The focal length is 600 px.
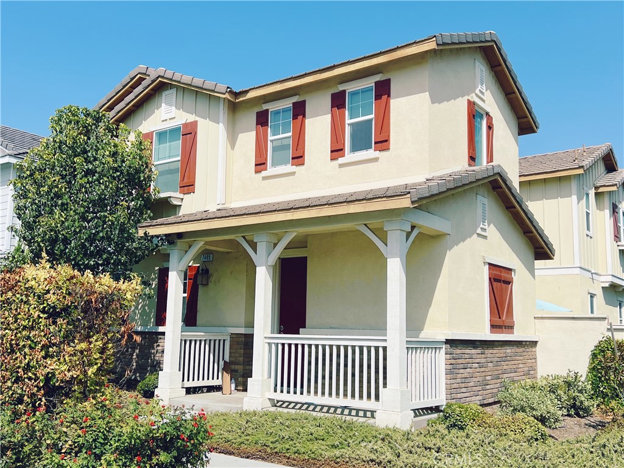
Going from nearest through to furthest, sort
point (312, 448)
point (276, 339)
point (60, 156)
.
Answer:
point (312, 448), point (276, 339), point (60, 156)

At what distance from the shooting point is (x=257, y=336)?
10.5m

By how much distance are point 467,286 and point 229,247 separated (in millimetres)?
5158

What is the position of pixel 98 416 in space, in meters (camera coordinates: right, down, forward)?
(-2.24, 1.91, 6.26)

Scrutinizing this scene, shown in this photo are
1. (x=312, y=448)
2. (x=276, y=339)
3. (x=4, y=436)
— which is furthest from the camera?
(x=276, y=339)

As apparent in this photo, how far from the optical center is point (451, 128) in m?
11.9

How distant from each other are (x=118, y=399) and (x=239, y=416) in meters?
2.25

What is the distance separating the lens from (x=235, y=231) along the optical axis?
11.4m

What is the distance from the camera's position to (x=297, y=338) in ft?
33.7

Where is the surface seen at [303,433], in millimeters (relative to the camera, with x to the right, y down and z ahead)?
(-112, 2710, 8125)

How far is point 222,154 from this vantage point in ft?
45.0

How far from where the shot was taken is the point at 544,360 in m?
14.0

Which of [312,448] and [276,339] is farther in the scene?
[276,339]

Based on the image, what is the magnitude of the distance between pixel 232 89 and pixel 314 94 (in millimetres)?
2031

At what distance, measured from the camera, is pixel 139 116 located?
15.5 meters

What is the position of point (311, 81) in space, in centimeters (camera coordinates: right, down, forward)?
(-2, -317, 1248)

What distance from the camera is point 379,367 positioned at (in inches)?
357

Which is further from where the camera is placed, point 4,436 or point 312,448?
point 312,448

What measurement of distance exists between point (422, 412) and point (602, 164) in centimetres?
1542

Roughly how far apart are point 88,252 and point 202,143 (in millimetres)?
3585

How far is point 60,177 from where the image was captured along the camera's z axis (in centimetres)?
1268

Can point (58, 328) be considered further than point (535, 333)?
No

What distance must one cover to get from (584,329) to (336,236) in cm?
623
